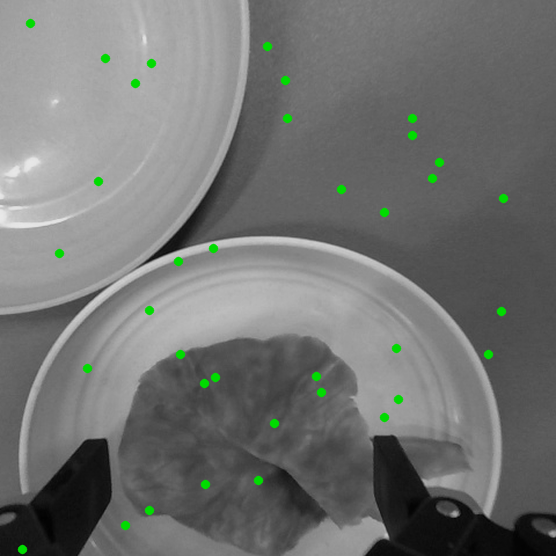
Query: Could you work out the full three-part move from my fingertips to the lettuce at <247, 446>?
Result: 0.0 cm right, then 1.1 cm down, then 1.9 cm forward
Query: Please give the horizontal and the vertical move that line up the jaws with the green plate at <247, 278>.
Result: 0.1 cm right, then 5.8 cm up
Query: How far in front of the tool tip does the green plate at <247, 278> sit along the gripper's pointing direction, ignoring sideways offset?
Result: 2.2 cm
